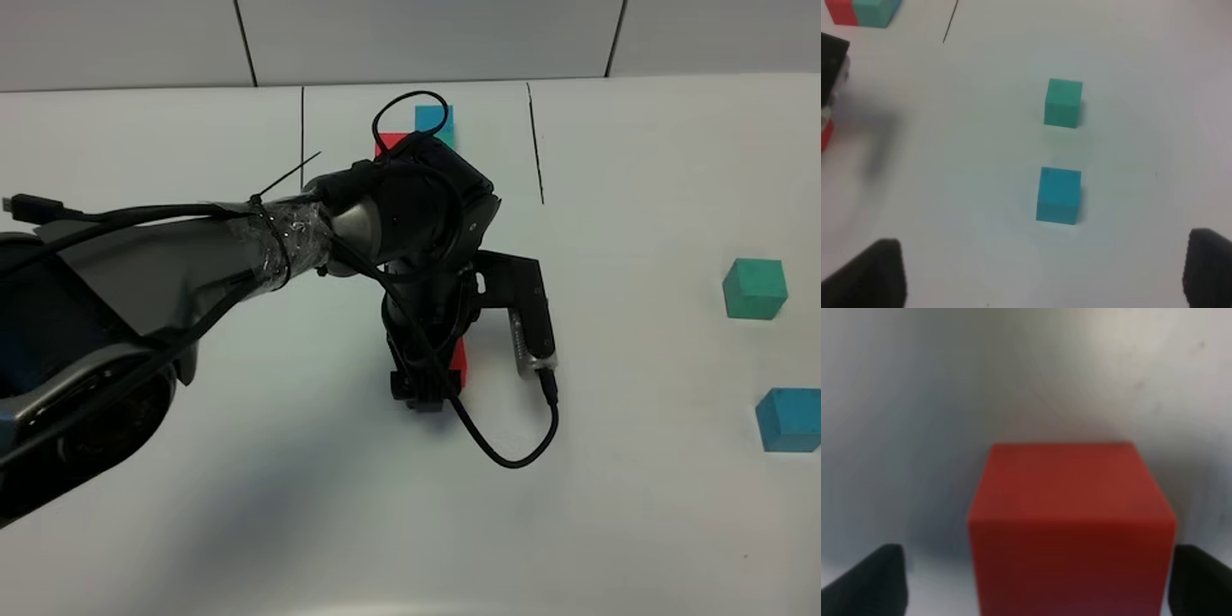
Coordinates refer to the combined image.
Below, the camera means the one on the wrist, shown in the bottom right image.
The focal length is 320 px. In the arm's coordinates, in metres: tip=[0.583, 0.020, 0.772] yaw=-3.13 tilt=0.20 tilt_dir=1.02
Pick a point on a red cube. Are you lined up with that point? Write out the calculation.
Red cube: at (1071, 526)
Where the gripper would land: (1045, 561)
Error right in the picture ≈ 0.005 m
Error up in the picture ≈ 0.024 m
Picture right, in the arm's axes = (cos(yaw), sin(yaw)) = (cos(-3.13), sin(-3.13)) = (-1.000, -0.012)
Picture up, in the arm's axes = (-sin(yaw), cos(yaw)) = (0.012, -1.000)
Move = error right × picture right + error up × picture up = 0.005 × (-1.000, -0.012) + 0.024 × (0.012, -1.000) = (-0.005, -0.024) m
New position = tip + move = (0.583, 0.020) + (-0.005, -0.024) = (0.578, -0.004) m
Distance to move = √((-0.005)² + (-0.024)²) = 0.025 m
Lined up (within 0.02 m)? 0.025 ≥ 0.02, so no
